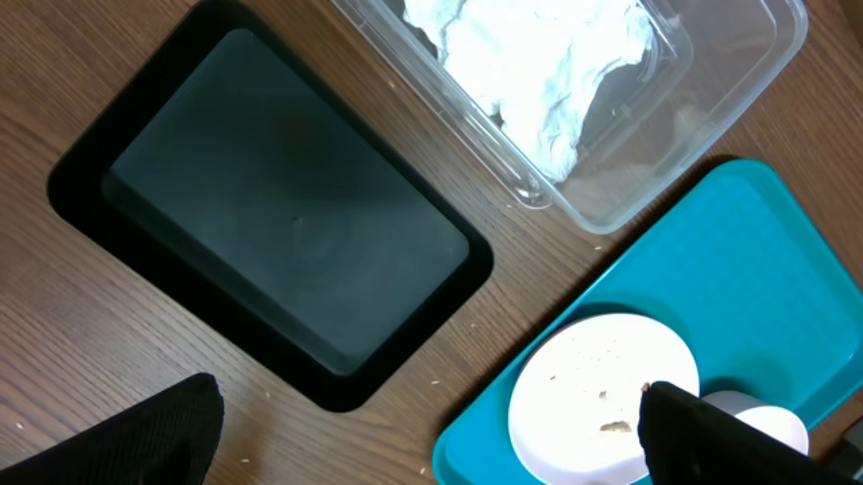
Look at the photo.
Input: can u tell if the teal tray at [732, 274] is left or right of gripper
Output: Right
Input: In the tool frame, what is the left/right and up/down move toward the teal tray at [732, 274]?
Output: 28.5 cm to the right, 13.6 cm down
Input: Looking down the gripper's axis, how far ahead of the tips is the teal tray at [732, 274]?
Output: Approx. 29.0 cm
